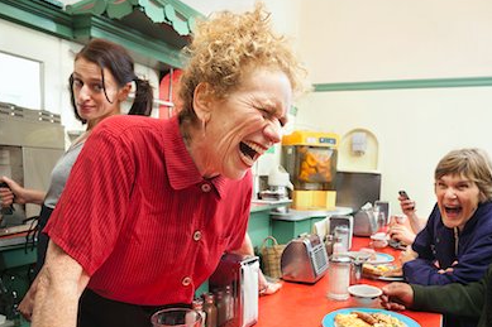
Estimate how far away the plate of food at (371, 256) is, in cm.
249.0
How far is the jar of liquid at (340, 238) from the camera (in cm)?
253.5
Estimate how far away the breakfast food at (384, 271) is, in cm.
213.5
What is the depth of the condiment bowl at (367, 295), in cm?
167.6
